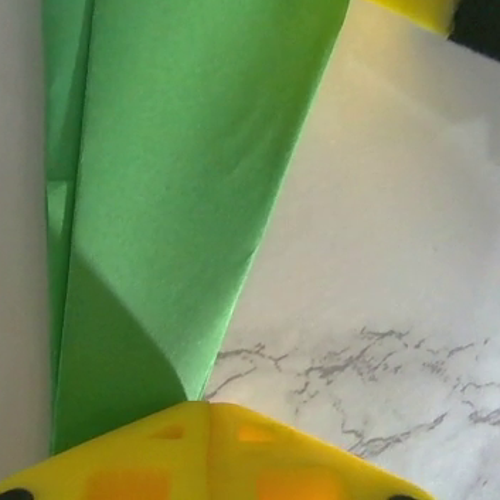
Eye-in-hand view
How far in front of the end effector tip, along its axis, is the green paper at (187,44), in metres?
0.022 metres.
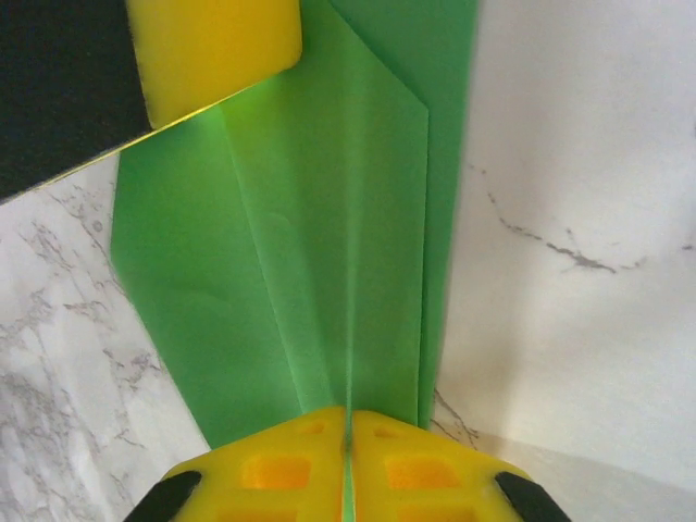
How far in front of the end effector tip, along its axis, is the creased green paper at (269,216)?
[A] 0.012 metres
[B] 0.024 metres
[B]
